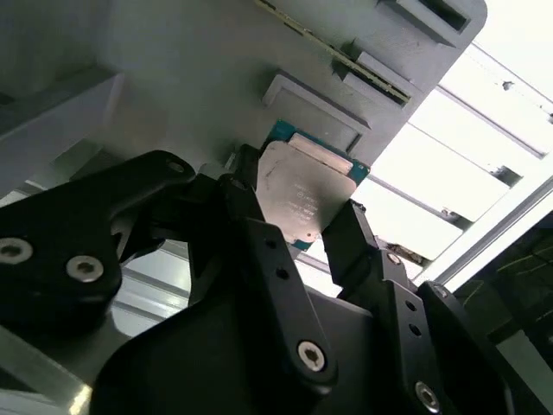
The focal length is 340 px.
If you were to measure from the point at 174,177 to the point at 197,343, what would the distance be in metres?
0.054

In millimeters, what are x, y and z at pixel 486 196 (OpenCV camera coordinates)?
(135, -5, 218)

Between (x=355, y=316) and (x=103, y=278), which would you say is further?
(x=355, y=316)

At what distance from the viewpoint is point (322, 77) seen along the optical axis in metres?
0.174

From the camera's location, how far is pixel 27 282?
0.055 metres

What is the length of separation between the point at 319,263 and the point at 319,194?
0.112 m

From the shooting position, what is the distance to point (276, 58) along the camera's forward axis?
17.0 cm

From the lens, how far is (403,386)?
0.067 m

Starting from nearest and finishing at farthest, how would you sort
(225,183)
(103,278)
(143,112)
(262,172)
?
(103,278) → (225,183) → (262,172) → (143,112)

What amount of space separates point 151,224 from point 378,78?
11.6 centimetres

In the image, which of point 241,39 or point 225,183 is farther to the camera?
point 241,39

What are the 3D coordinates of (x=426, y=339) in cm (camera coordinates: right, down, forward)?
(3.8, 3.4, 8.5)

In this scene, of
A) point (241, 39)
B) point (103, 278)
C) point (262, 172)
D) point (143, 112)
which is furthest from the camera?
point (143, 112)

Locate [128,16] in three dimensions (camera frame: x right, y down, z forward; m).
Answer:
(-0.070, -0.089, 0.160)

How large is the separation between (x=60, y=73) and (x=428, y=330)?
0.658 feet

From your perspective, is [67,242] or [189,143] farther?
[189,143]

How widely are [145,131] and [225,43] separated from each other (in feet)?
0.216

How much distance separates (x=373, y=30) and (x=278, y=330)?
15.1 centimetres

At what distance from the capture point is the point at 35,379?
0.179ft

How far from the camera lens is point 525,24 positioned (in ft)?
0.545

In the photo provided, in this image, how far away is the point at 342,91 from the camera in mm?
177

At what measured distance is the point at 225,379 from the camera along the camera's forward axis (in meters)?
0.061

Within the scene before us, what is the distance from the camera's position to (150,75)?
0.573 feet
